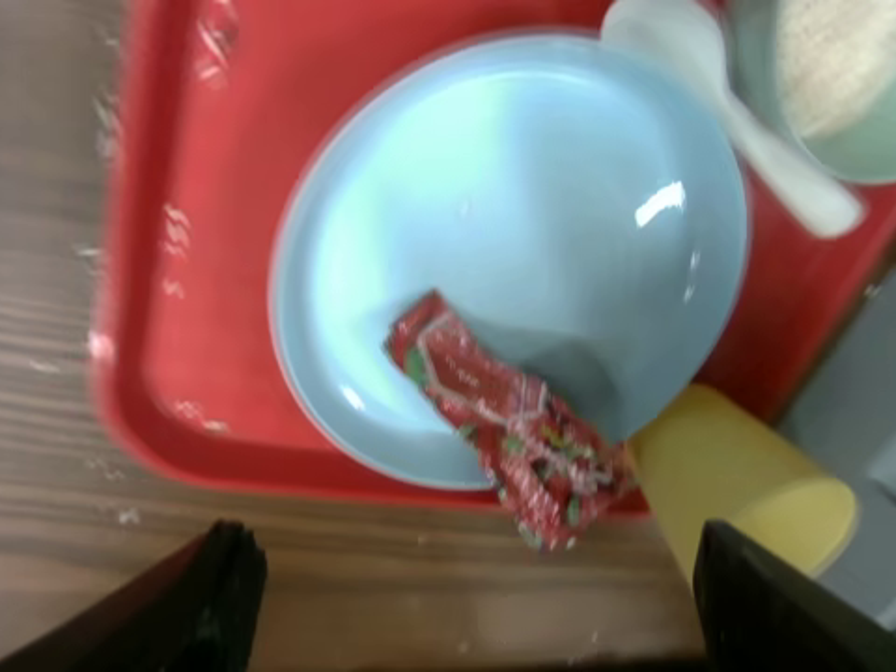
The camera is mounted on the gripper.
[request] Does the red tray at (251, 73) come before or after the image centre in a left-to-right scan?
[reply] Before.
[request] Turn this picture through a full turn: is the small yellow cup at (721, 469) then on the left or right of it?
[reply] Right.
